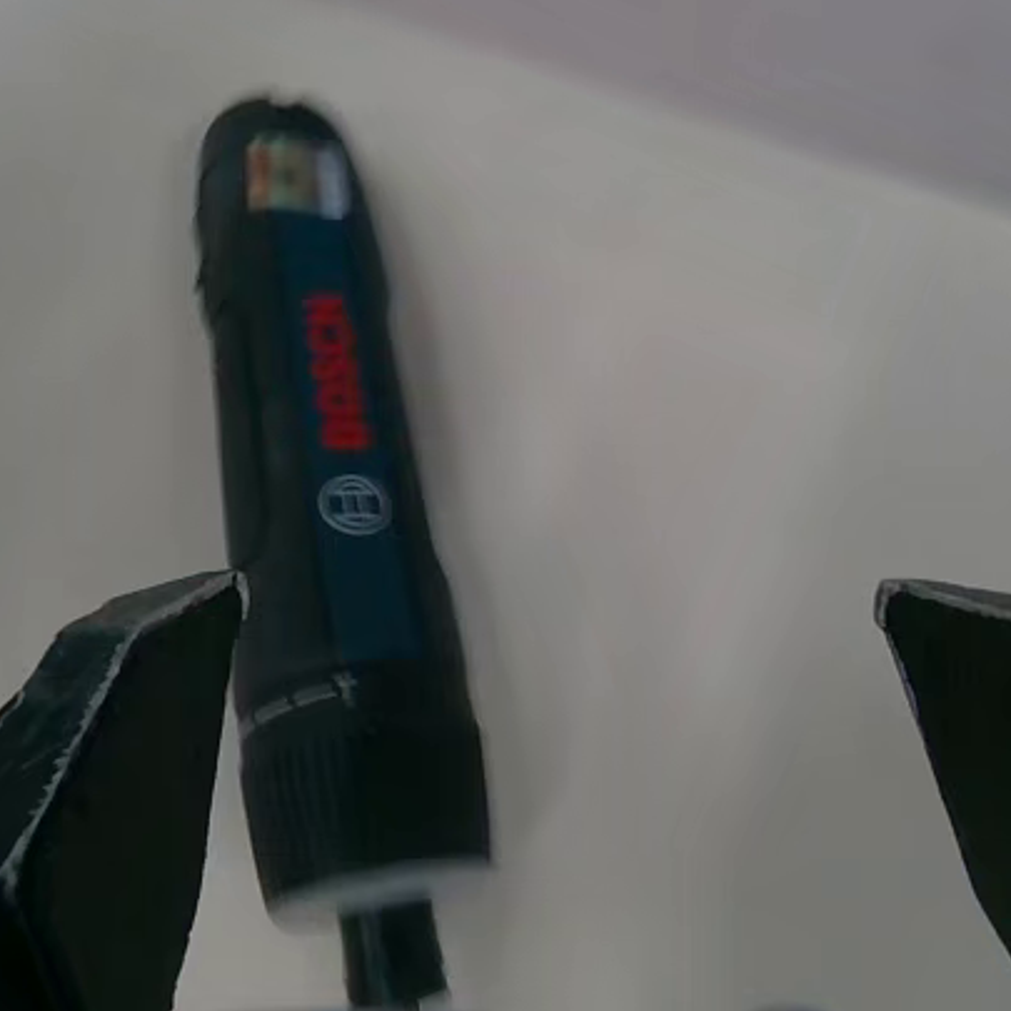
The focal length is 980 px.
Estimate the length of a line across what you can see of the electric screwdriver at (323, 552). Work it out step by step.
True size ≈ 3.1 cm
Opposite edges: (233, 562), (429, 541)
Size in pixels = sqrt((429 - 233)^2 + (562 - 541)^2) = 197 px
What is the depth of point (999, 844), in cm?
8.1
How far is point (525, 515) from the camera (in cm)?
18.7
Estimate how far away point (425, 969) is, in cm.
13.6
